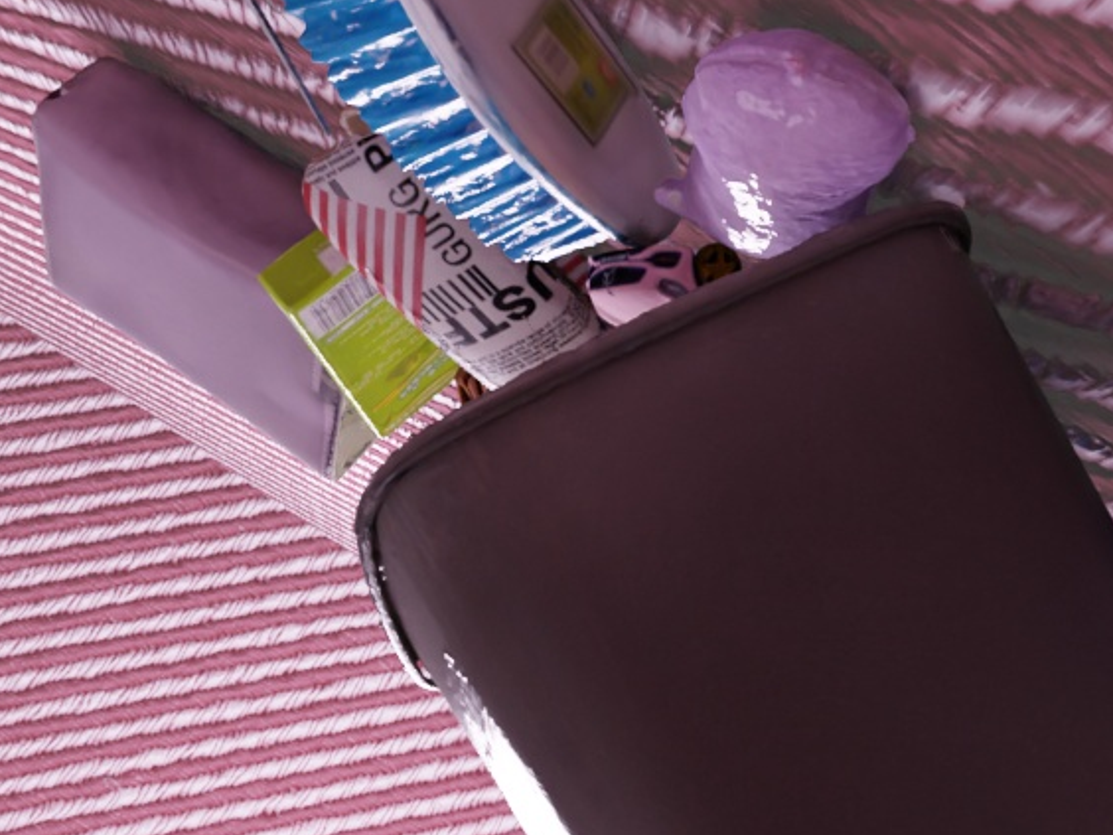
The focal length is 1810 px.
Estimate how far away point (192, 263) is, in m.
0.88
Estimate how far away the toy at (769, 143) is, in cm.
50.1
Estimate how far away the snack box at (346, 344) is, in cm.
83.2
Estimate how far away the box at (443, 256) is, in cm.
74.1
